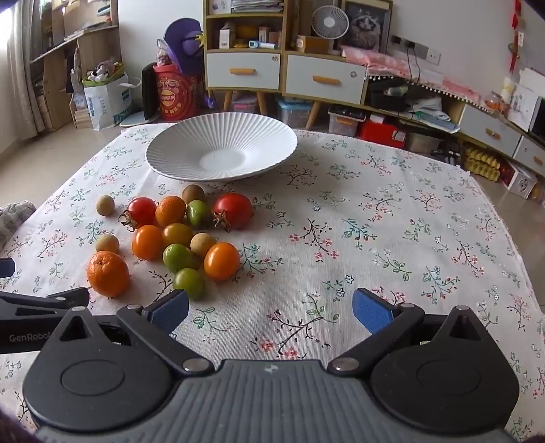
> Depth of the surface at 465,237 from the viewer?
26.8 centimeters.
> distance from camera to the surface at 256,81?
104.1 centimeters.
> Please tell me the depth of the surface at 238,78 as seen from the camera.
103.8 centimeters.
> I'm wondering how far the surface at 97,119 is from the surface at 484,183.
234.9 centimeters.
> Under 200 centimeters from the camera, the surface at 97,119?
Yes.
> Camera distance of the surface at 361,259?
24.4 centimeters.
